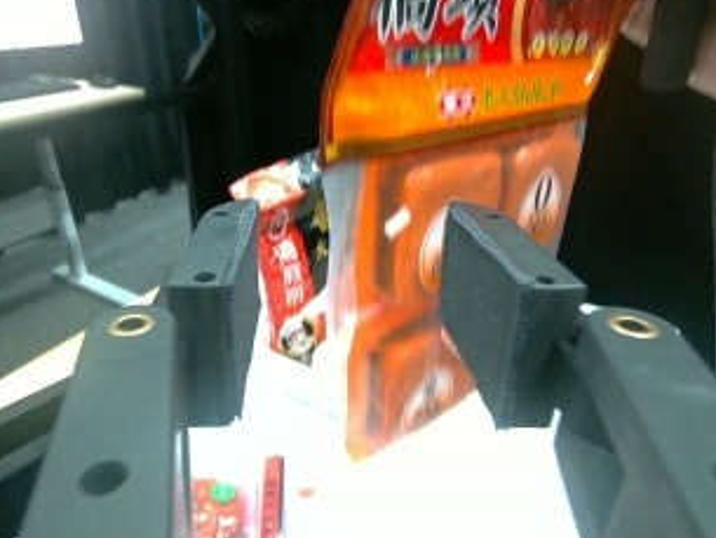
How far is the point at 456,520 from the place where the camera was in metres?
0.363

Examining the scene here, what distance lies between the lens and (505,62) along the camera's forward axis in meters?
0.197

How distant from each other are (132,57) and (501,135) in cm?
249.9

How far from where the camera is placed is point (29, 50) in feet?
5.053

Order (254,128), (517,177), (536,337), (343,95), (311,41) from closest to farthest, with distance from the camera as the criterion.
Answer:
(536,337), (343,95), (517,177), (311,41), (254,128)

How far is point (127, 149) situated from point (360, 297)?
259.7 centimetres

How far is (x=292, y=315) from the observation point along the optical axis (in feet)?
1.415

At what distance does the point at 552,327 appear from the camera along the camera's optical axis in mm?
84

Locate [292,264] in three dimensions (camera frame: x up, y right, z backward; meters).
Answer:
(0.004, -0.054, -0.415)

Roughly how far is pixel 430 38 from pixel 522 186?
0.295 feet

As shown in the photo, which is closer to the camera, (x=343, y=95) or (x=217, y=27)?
(x=343, y=95)

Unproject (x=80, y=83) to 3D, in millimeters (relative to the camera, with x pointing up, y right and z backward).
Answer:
(577, -861, -1502)

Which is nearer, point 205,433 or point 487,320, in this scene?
point 487,320

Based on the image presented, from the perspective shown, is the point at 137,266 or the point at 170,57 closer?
the point at 137,266

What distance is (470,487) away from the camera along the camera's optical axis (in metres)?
0.389

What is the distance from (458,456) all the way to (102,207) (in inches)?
96.47

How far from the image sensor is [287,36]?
139.7cm

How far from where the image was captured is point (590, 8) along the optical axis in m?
0.218

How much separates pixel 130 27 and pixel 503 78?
2.498 meters

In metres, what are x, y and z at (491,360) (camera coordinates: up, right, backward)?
(-0.016, 0.024, -0.093)

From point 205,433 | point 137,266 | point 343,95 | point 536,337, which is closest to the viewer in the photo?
point 536,337

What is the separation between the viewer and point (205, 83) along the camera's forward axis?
144.2cm
